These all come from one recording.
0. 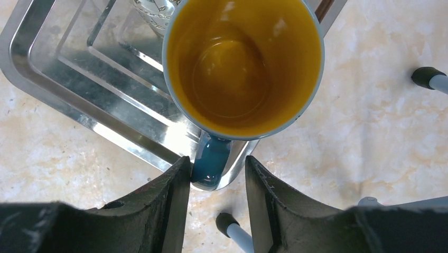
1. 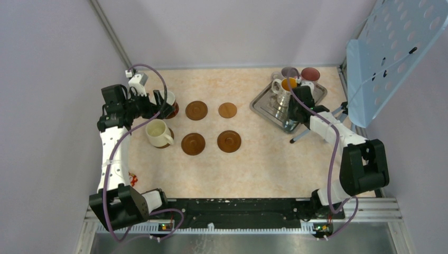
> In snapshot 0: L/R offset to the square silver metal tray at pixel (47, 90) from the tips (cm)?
16.6 centimeters left
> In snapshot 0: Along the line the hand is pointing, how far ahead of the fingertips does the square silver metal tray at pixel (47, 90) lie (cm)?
8.9 centimeters
